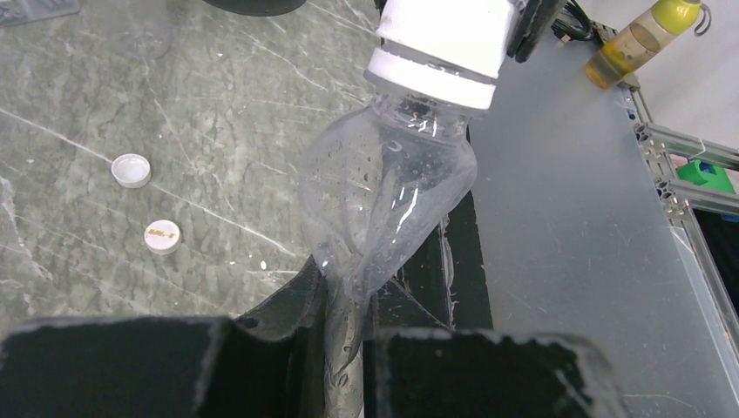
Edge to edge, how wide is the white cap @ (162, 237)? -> 29 mm
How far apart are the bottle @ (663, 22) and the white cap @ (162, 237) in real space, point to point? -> 792 mm
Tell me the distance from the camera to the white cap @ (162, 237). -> 335 mm
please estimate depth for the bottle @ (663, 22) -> 607 mm
